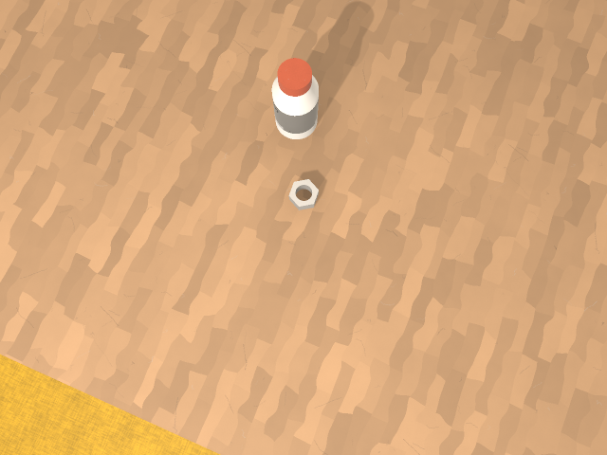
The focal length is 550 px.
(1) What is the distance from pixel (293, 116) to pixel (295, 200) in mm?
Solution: 81
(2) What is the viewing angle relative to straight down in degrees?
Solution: 13
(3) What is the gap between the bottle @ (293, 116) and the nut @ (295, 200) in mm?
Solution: 48
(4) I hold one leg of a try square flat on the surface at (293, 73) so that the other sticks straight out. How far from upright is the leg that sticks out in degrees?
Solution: 0
